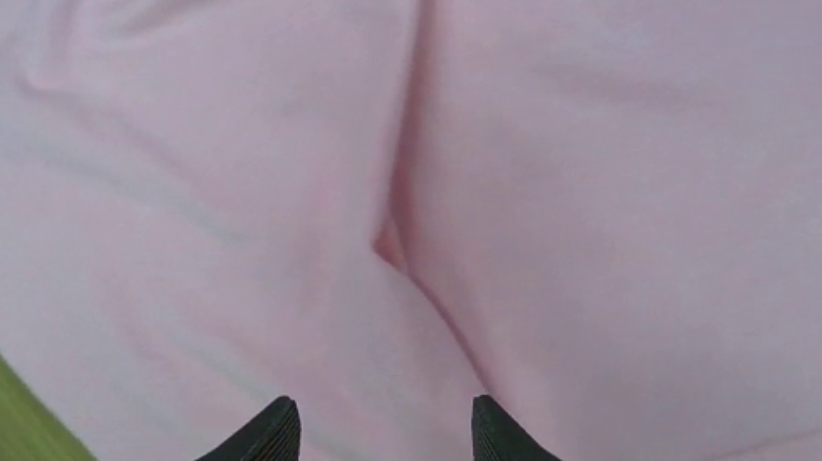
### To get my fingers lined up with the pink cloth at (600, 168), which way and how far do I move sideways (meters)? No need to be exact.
Right by 0.07m.

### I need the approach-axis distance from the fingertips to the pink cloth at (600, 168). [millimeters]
100mm.

